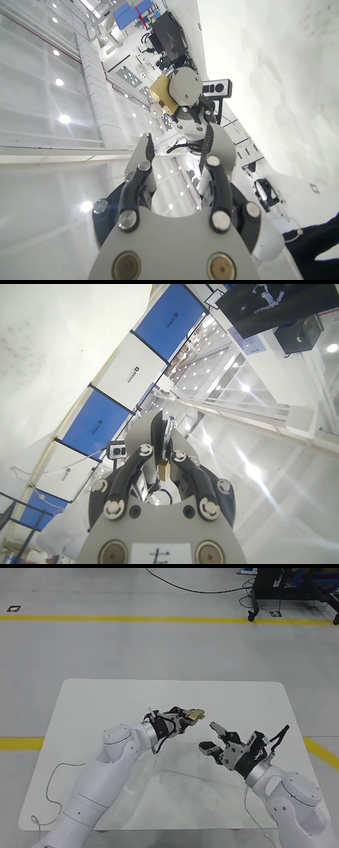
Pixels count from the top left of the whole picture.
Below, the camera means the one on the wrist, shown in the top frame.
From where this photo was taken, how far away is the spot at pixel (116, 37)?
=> 438.7 cm
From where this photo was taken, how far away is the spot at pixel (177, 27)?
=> 335.2 cm
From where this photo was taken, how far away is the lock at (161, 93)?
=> 16.0 cm
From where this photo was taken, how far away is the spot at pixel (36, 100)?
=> 253.3 cm
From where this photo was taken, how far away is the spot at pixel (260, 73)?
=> 28.8 cm
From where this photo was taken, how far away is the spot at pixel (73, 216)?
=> 218.9 cm
